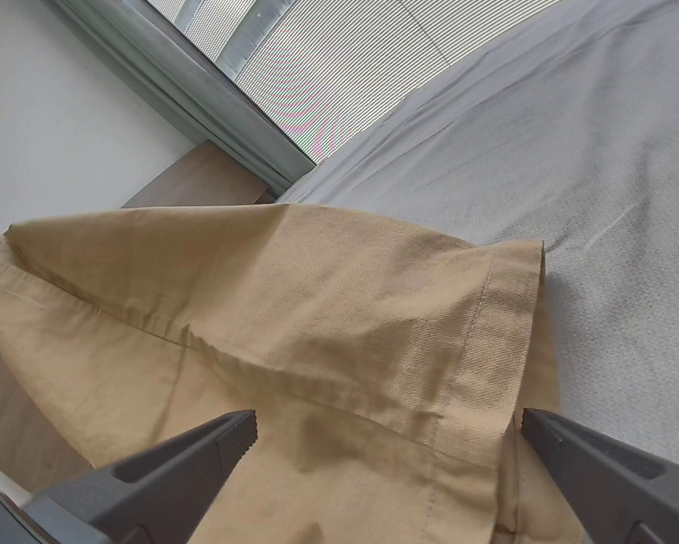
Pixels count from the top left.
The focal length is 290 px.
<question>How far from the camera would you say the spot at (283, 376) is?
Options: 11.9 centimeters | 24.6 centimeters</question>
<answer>11.9 centimeters</answer>
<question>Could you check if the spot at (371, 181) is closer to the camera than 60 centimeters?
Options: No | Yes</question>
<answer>Yes</answer>
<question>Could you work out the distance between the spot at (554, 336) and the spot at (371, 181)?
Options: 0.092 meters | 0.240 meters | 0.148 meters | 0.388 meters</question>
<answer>0.388 meters</answer>
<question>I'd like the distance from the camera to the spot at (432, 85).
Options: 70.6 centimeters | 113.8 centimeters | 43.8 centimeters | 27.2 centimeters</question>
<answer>70.6 centimeters</answer>
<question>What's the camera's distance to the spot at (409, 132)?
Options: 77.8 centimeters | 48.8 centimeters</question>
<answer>48.8 centimeters</answer>
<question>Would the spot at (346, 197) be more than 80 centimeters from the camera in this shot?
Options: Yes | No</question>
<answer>No</answer>
